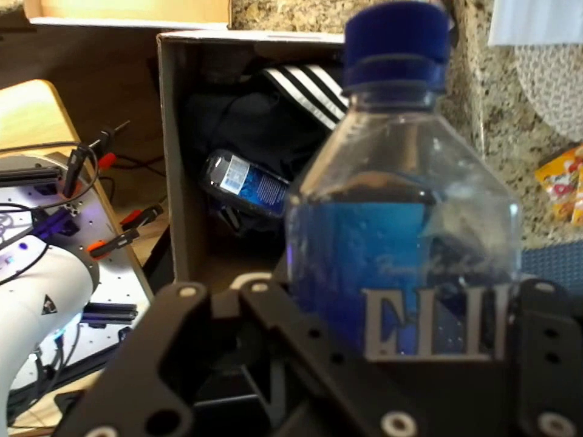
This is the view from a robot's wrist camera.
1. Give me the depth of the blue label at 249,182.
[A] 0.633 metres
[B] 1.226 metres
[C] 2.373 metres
[A] 0.633 metres
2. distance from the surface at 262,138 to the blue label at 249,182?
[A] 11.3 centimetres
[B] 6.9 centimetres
[B] 6.9 centimetres
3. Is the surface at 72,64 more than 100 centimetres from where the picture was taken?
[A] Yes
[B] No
[A] Yes
